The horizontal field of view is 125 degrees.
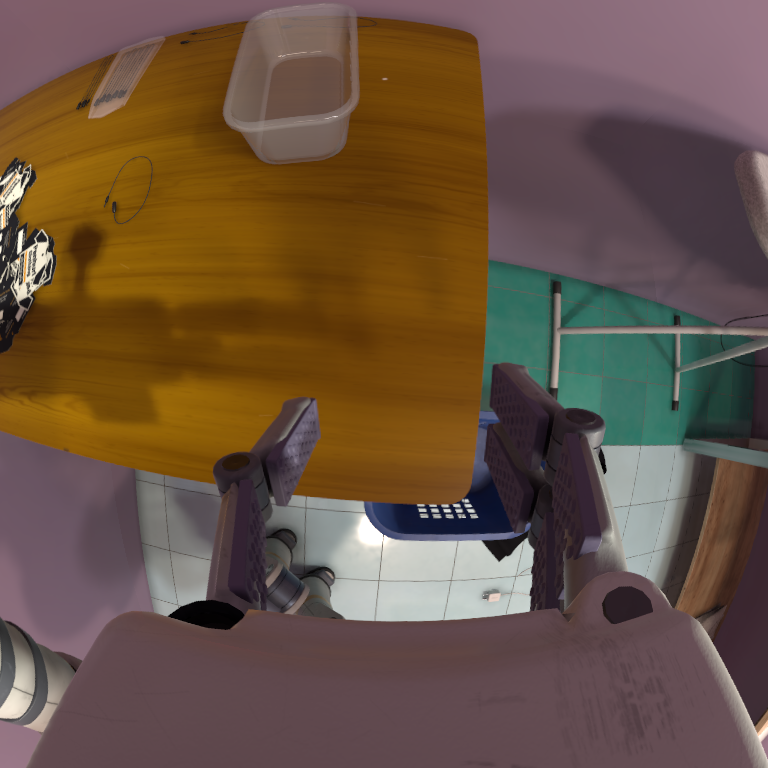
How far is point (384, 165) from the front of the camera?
23.3 cm

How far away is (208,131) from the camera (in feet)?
0.725

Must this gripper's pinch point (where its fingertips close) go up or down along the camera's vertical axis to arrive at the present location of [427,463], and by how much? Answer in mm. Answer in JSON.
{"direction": "down", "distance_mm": 36}

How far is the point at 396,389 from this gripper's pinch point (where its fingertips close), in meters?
0.106

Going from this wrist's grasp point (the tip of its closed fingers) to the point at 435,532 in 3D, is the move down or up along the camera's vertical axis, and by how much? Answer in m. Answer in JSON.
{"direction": "down", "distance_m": 0.335}

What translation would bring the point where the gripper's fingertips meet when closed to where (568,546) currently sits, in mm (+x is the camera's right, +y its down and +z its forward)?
(26, 11, -76)

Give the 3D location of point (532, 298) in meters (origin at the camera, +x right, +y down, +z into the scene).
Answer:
(0.465, -0.268, 1.019)

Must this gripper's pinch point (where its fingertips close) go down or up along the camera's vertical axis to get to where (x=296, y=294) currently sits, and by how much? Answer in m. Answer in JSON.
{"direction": "up", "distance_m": 0.079}

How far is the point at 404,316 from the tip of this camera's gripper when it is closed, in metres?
0.124

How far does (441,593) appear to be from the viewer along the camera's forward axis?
39.53 inches

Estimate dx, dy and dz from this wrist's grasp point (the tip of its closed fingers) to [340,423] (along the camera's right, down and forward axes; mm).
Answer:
(-36, 8, 103)

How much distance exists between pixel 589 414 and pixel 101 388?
30.9 centimetres

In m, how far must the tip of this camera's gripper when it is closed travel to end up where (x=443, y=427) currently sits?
0.114

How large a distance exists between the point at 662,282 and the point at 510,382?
1.197 metres

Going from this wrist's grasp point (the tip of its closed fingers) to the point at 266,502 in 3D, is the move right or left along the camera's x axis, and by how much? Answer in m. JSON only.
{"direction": "left", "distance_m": 0.042}

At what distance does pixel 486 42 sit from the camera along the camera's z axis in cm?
26.2

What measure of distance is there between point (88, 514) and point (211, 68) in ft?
3.329

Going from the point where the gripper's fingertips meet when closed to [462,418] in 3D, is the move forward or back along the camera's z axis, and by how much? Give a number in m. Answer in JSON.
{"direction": "forward", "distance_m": 0.109}

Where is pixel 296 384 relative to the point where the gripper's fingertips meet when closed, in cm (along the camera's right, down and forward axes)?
(-6.5, -1.8, 10.0)

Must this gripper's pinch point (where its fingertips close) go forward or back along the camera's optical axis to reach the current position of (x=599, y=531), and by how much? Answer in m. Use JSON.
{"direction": "back", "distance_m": 0.081}
